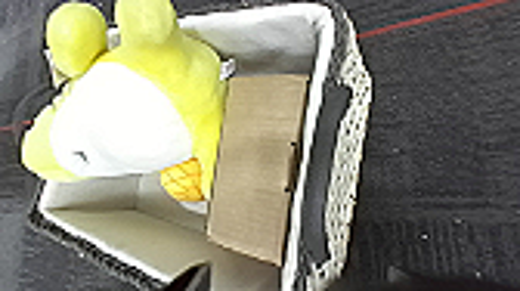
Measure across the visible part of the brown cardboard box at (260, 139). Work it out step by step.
Real span ≈ 16.1 cm
Edges: (243, 253), (271, 75)
Span in pixels = √((271 − 243)² + (253 − 75)²) = 180 px
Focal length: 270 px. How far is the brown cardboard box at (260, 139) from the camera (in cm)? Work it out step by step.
Distance from the camera = focal length × real span / span in pixels = 270 × 16.1 / 180 = 24.1 cm
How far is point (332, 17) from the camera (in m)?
0.211
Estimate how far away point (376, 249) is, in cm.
32.9
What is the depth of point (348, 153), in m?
0.287
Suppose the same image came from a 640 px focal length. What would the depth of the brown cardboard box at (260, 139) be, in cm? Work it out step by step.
Distance from the camera = focal length × real span / span in pixels = 640 × 16.1 / 180 = 57.2 cm
